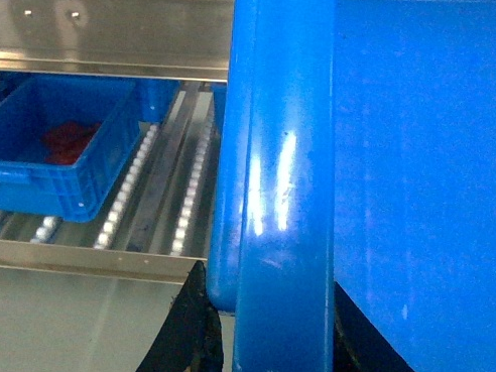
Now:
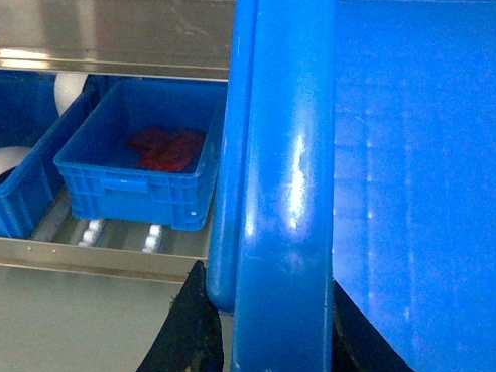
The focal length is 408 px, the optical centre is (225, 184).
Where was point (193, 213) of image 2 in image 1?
[80, 204]
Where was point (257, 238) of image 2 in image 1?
moved
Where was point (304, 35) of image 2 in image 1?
moved
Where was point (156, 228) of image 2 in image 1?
[50, 219]
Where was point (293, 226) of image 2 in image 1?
moved
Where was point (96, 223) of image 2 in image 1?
out of view
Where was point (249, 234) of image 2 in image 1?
moved
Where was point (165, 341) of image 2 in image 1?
on the gripper
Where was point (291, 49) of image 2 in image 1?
moved
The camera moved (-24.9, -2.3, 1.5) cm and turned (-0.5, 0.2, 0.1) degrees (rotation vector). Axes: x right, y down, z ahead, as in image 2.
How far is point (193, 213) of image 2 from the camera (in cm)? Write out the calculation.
Match in image 1: (80, 204)
Lens distortion: small
Without the rotation = (80, 204) rotated by (0.5, -0.2, -0.1) degrees = (78, 201)
Parallax in x = 78 − 193 = -115 px
Pixels from centre = 78 − 225 = -147 px
Depth = (focal length × move right − pixels from centre × move ahead) / parallax = (408 × (-24.9) − (-147) × 1.5) / (-115) = (-10159.2 − (-220.5)) / (-115) = -9938.7 / (-115) = 86.4 cm
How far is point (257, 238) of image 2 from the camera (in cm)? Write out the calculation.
Match in image 1: it moved, so can't triangulate
Depth ≈ 6.8 cm
